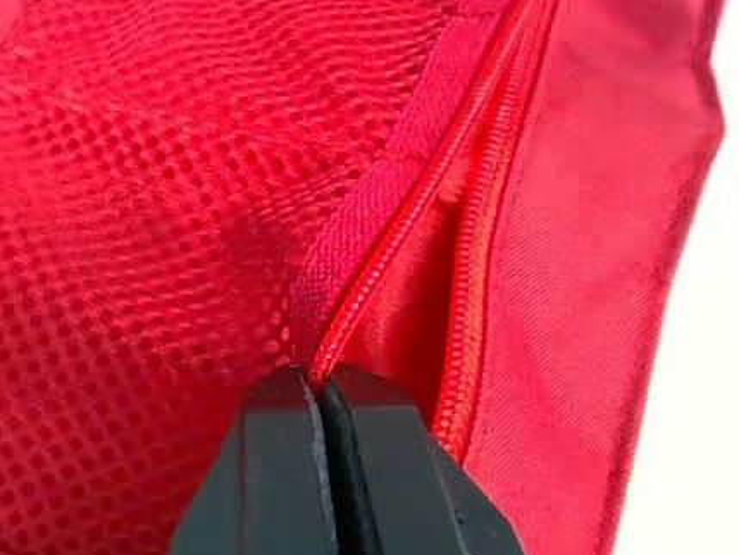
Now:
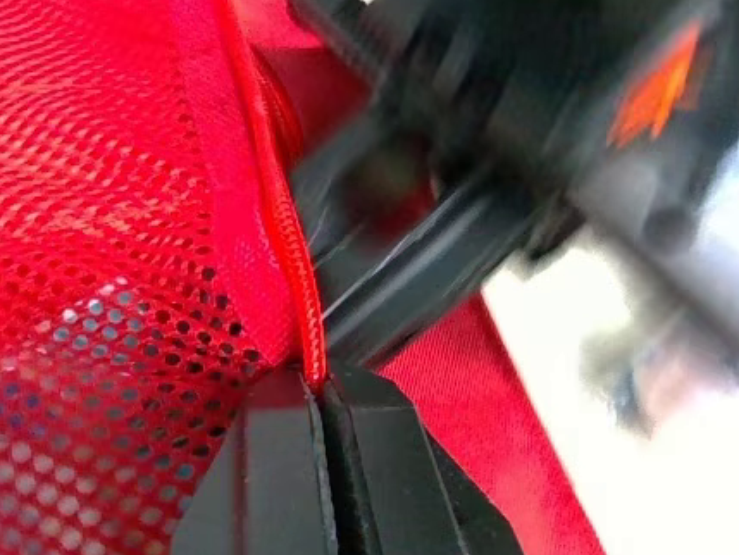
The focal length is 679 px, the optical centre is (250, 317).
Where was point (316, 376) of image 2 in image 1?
on the gripper
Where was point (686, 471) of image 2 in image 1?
out of view
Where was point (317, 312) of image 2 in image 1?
moved
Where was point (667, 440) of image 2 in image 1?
out of view
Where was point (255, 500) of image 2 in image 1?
on the gripper
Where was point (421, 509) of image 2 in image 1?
on the gripper
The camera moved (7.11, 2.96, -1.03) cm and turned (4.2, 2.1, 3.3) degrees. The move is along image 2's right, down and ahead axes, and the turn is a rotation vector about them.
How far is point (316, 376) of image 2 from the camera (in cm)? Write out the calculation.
Same point in image 1: it moves with the camera, so can't triangulate
Depth: about 8.7 cm
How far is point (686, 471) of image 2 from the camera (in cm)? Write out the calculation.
Same point in image 1: out of view, so can't triangulate
Depth: about 12.0 cm
